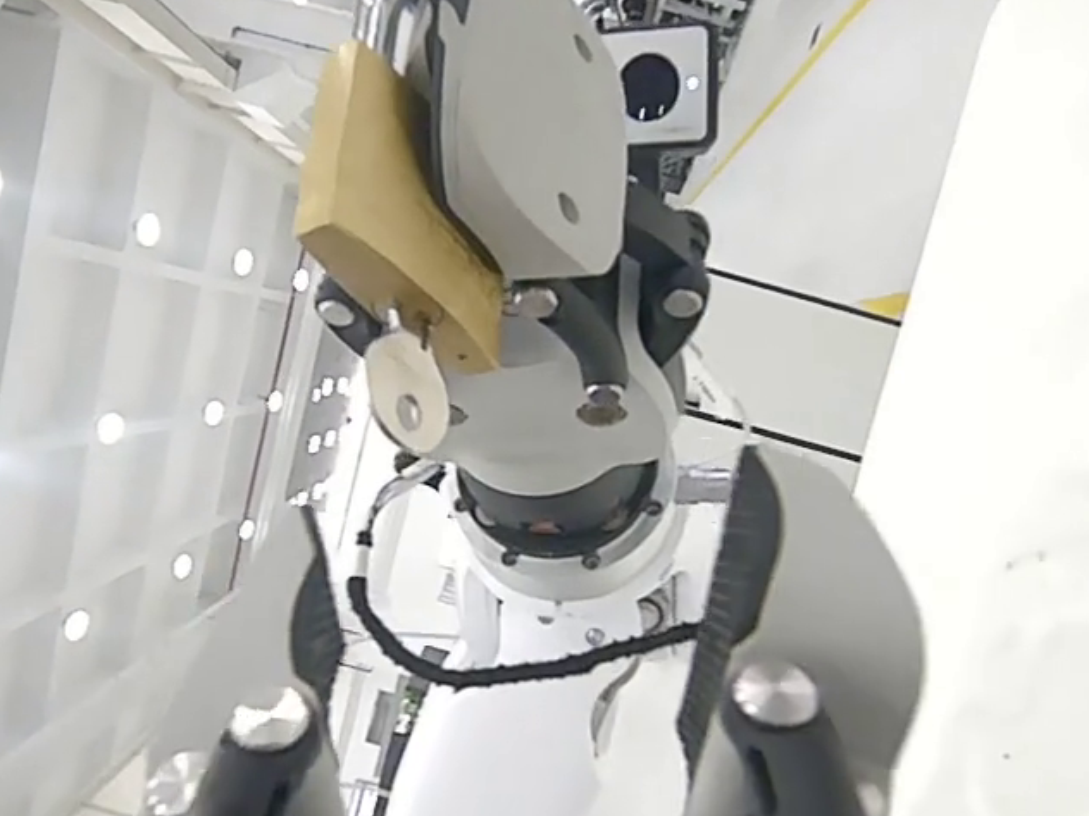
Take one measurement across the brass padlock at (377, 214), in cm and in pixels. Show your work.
Physical size ≈ 4.4 cm
Edge pixels: (317, 100), (455, 362)
Size in pixels = √((455 − 317)² + (362 − 100)²) = 296 px
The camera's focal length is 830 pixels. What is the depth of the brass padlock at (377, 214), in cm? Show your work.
Distance = focal length × physical size / size in pixels = 830 × 4.4 / 296 = 12.3 cm
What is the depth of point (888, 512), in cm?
52.7
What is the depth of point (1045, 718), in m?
0.335
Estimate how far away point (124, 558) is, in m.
5.319
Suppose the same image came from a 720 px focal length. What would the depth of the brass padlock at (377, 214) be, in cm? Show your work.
Distance = focal length × physical size / size in pixels = 720 × 4.4 / 296 = 10.7 cm
